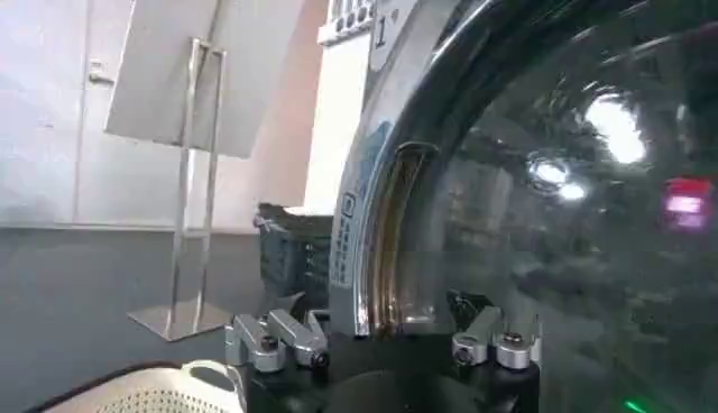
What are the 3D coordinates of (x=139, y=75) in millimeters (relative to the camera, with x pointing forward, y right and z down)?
(1156, -710, -435)

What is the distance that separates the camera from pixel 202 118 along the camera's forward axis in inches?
53.89

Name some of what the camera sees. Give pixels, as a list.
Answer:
- metal sign stand (185, 168)

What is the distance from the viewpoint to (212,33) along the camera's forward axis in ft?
4.223

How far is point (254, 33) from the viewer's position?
4.643ft

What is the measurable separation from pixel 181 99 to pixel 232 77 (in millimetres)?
223

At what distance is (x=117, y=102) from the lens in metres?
1.138

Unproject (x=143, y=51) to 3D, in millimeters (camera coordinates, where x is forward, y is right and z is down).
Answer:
(1140, -689, -506)

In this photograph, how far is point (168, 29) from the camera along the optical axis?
1.173 meters

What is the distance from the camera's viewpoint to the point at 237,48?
1383 mm

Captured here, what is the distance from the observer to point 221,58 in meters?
1.343

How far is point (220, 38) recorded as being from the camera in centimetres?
131.6
